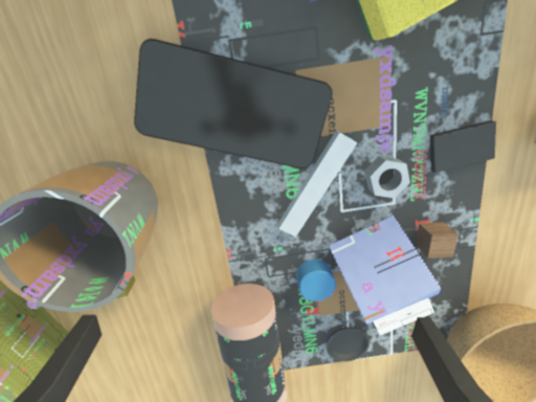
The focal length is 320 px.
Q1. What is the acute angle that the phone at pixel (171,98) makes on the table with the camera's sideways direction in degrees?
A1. Approx. 13 degrees

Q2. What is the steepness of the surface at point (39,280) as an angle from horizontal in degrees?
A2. Approx. 89 degrees

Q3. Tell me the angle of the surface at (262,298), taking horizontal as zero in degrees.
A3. Approx. 90 degrees

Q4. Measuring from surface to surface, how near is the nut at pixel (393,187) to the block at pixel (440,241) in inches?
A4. Approx. 2.0 in

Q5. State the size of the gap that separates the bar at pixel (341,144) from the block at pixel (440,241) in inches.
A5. Approx. 4.2 in

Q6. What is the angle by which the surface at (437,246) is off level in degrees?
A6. Approx. 0 degrees

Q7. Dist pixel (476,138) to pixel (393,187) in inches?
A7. Approx. 3.2 in

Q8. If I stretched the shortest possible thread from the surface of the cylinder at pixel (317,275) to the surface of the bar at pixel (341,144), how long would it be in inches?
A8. Approx. 1.5 in

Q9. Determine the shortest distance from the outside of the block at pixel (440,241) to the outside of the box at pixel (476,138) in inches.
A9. Approx. 2.2 in

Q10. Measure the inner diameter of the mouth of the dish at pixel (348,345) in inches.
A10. Approx. 1.8 in

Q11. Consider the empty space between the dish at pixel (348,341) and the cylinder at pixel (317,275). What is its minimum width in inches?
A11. Approx. 2.4 in

